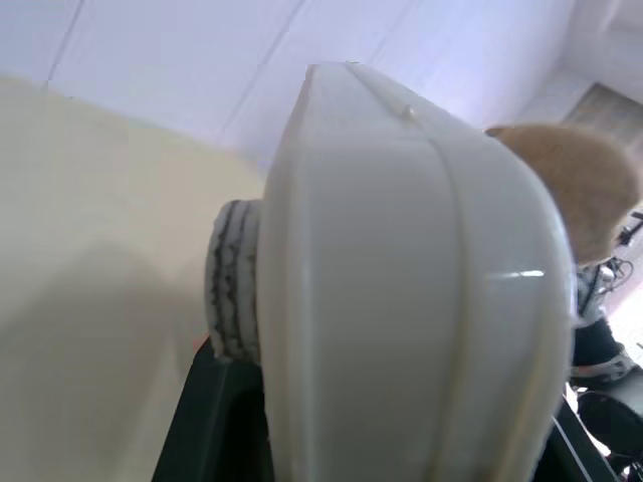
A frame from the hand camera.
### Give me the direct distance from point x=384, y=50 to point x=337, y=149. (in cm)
82

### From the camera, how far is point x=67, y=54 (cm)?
46

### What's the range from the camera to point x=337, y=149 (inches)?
3

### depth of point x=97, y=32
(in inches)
18

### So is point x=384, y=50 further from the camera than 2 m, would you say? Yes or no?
no

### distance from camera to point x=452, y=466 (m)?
0.07

